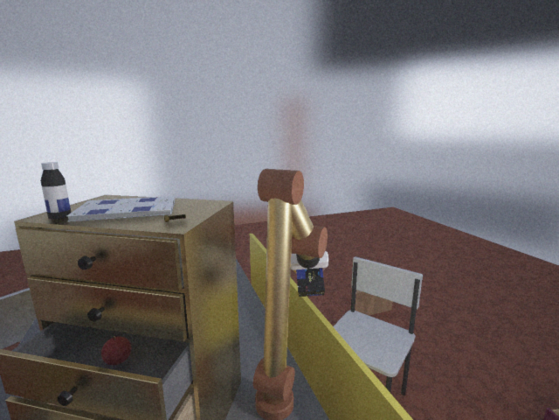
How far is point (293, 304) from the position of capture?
1.305 meters

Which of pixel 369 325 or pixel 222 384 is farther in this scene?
pixel 369 325

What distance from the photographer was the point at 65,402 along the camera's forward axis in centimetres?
57.8

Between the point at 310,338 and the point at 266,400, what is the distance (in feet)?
1.084

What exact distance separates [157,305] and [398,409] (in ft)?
1.964

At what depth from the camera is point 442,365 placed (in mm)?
2267

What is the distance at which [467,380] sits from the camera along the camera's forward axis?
7.004 ft

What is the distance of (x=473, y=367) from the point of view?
224.1 centimetres

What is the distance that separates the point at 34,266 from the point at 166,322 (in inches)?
12.57

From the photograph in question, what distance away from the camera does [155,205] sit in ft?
2.458

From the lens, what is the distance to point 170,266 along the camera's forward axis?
1.965 ft

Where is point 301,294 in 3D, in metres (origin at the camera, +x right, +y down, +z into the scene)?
(0.074, 0.282, 1.046)

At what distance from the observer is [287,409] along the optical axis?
0.863 metres

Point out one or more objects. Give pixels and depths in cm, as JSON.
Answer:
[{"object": "bottle", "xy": [54, 191], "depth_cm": 67.0}, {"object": "book", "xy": [123, 208], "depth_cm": 71.9}]

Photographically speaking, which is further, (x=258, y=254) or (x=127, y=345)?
(x=258, y=254)

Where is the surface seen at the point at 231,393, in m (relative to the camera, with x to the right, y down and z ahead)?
(-0.138, 0.531, 0.908)

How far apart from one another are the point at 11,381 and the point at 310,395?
29.00 inches

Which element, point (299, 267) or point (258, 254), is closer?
point (299, 267)
